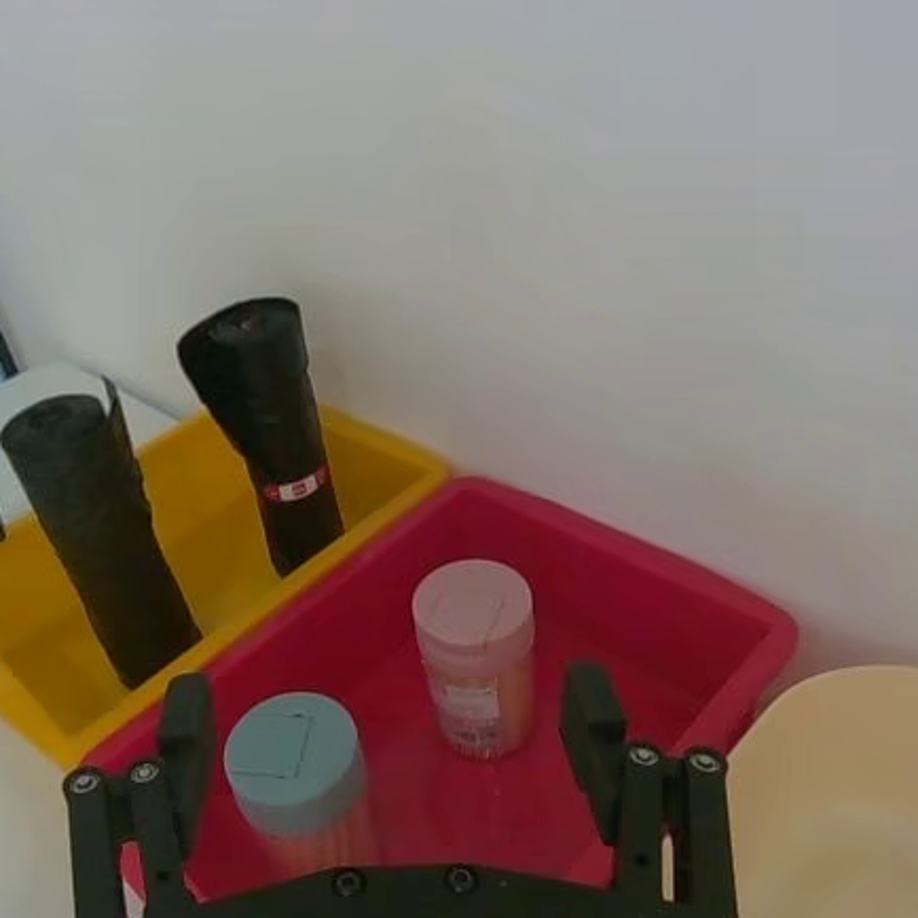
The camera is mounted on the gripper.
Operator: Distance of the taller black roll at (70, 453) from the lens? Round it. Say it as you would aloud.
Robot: thirty-four centimetres
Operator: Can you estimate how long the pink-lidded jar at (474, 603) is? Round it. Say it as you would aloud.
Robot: nine centimetres
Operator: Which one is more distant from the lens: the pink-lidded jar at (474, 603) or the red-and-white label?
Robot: the red-and-white label
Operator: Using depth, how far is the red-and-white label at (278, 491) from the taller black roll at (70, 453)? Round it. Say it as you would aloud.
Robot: twelve centimetres
